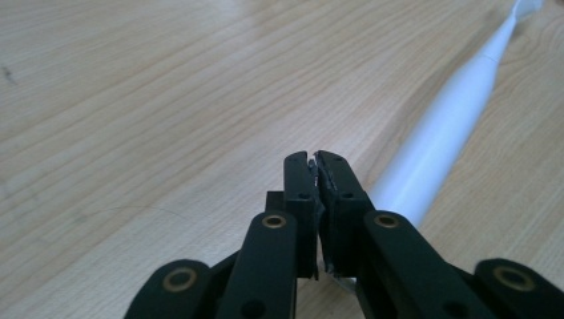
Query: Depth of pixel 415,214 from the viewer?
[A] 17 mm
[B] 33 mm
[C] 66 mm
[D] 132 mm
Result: [D] 132 mm
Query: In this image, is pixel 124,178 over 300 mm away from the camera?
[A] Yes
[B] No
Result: [B] No
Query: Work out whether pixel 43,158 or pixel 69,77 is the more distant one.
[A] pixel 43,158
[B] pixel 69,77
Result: [B] pixel 69,77
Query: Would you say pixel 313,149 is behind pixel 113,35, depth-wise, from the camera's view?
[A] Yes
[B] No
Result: [B] No
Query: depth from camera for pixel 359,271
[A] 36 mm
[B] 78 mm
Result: [B] 78 mm
